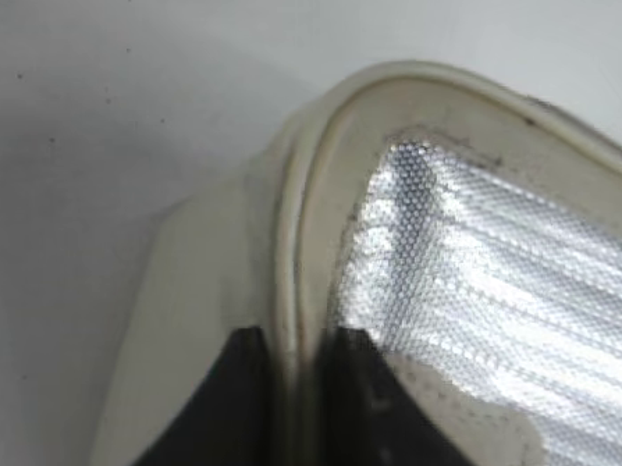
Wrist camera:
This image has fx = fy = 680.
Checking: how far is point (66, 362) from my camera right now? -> 0.227 m.
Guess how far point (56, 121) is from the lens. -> 0.229 m.
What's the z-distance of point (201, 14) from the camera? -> 0.250 m.
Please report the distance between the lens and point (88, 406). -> 0.229 m.
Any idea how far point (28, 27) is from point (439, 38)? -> 0.161 m.
